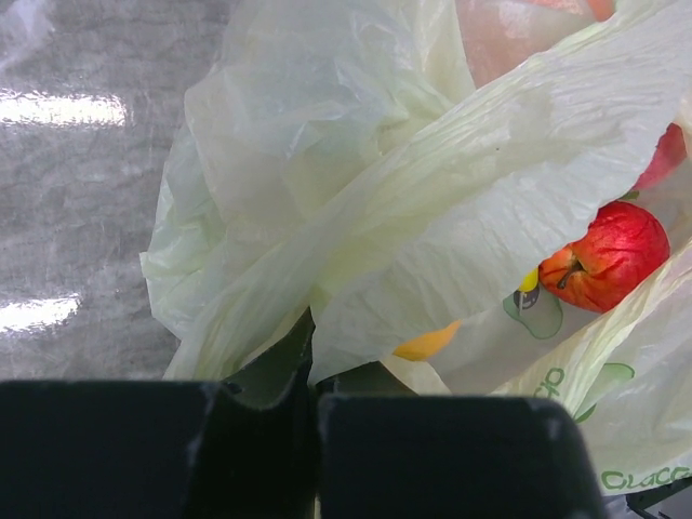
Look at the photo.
[request] Give me the range from the camera to the point at (71,138). Roughly is fine.
[reply] 0.16 m
[request] At what distance from the camera does the red apple seen at (606,254) appear? Roughly is fine.
[reply] 0.22 m
[request] Distance from the red apple seen at (606,254) to the point at (412,49)? Roughly is fine.
[reply] 0.15 m
[request] Can you tell me which is farther away, the point at (380,177) or the point at (412,49)?
[reply] the point at (412,49)
[request] Please tell me whether the point at (588,375) or the point at (105,208) is farther from the camera.
[reply] the point at (588,375)
[request] From where this photo was taken, how far away is the point at (297,41)? Roughly is fine.
[reply] 0.17 m
[request] In this picture, how far from the camera is the point at (620,266)? Roughly is fine.
[reply] 0.22 m
